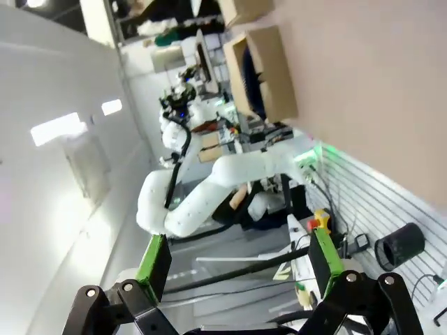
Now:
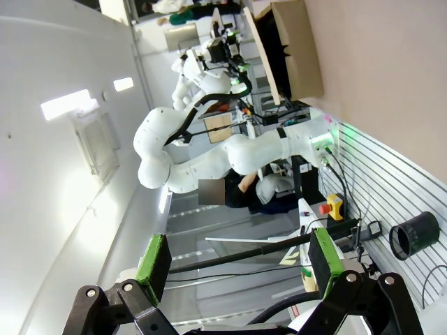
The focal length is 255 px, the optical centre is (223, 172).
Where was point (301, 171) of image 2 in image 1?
[290, 186]
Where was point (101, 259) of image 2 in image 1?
[96, 281]
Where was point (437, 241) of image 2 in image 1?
[423, 250]
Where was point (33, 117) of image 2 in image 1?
[24, 142]
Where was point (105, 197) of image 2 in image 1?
[98, 219]
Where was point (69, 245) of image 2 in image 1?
[64, 268]
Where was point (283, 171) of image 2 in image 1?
[274, 186]
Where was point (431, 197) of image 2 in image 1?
[415, 209]
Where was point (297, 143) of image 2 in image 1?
[280, 162]
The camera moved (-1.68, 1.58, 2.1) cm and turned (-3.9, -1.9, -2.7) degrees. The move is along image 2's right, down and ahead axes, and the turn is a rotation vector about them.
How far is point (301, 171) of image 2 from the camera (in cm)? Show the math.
Match in image 1: (290, 186)
Lens distortion: small
With the camera's turn undone = (290, 186) rotated by (3.9, 1.9, 2.7) degrees = (299, 172)
Parallax in x = 299 - 301 = -2 px, too small to triangulate
Depth ≈ 221.1 cm
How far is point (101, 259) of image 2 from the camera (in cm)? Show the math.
Match in image 1: (96, 281)
Lens distortion: too large to triangulate
Depth ≈ 227.3 cm
